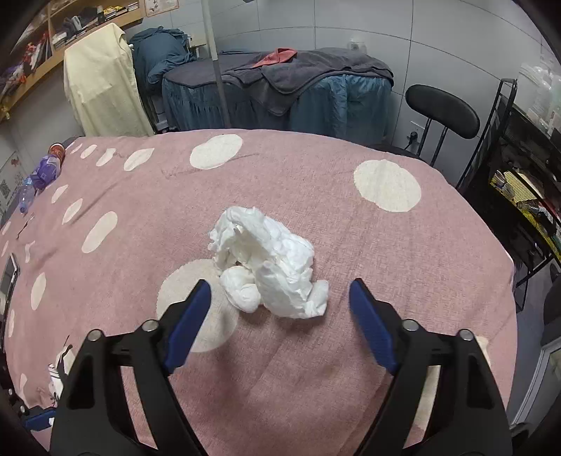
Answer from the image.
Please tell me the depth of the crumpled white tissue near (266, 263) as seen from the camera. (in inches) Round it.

It's 4 inches away.

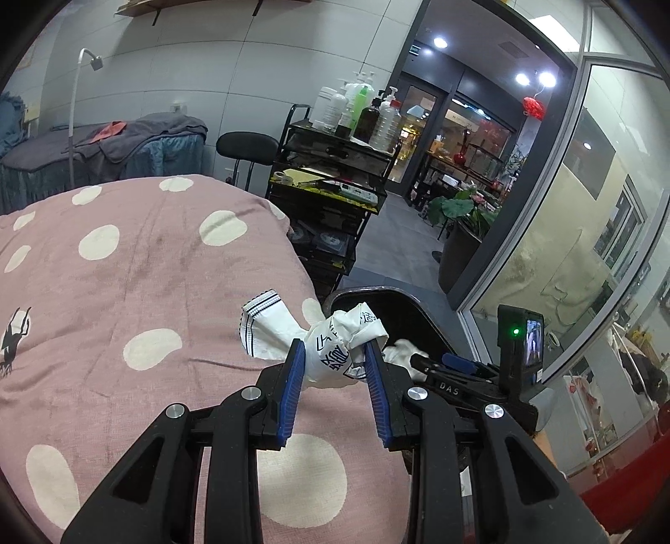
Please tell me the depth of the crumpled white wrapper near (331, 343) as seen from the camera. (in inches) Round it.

It's 5 inches away.

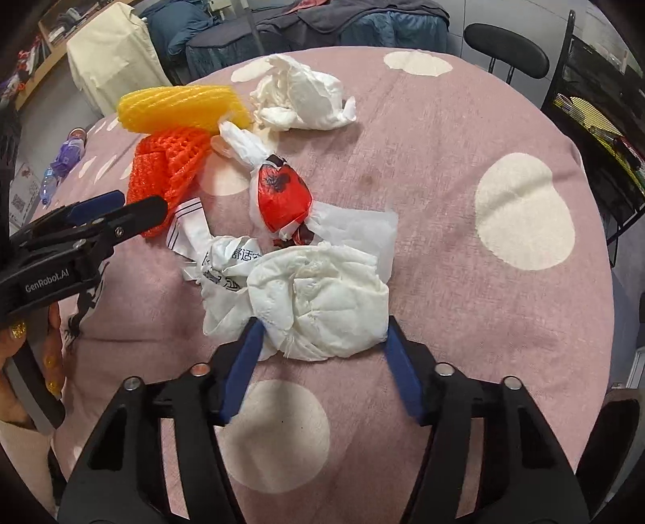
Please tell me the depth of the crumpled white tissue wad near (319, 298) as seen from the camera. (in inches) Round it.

It's 4 inches away.

